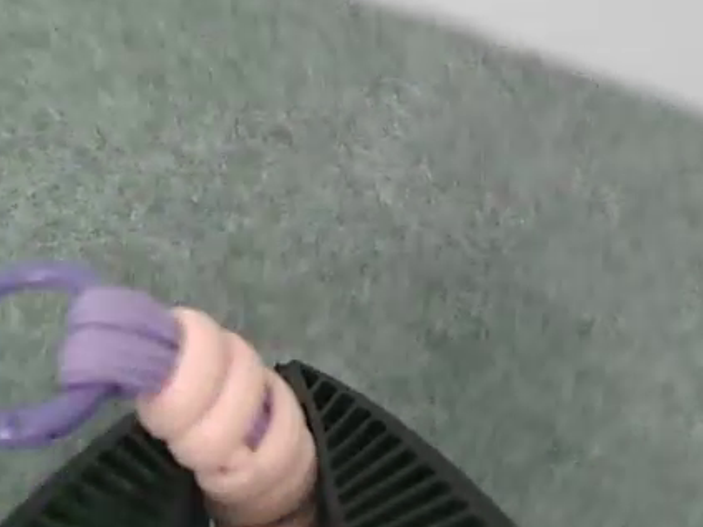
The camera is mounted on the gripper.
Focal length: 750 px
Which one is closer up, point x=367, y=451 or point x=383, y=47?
point x=367, y=451
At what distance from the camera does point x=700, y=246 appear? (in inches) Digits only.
15.8
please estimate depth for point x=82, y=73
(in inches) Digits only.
13.0
